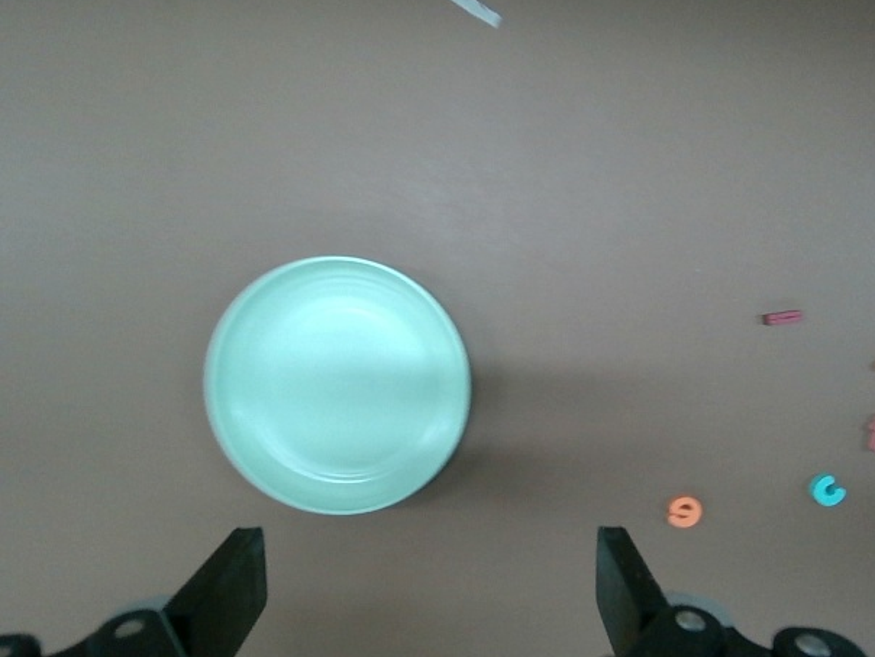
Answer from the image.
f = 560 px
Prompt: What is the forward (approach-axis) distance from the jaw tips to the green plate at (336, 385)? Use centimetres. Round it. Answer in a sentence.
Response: To be level with the green plate, the gripper must still advance 28 cm.

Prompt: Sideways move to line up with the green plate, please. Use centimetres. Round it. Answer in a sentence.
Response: Measured sideways from the fingers, the position of the green plate is 9 cm to the left.

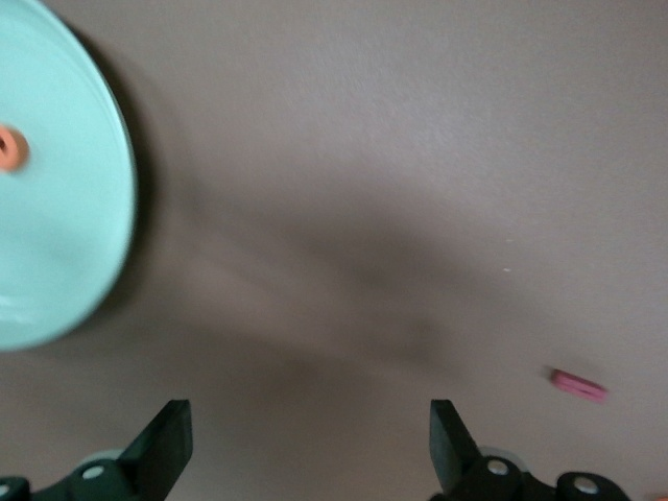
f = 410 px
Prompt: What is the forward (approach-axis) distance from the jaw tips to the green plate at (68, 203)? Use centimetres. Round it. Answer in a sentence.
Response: To be level with the green plate, the gripper must still advance 7 cm.

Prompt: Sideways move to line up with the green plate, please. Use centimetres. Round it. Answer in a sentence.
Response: Measured sideways from the fingers, the position of the green plate is 14 cm to the left.

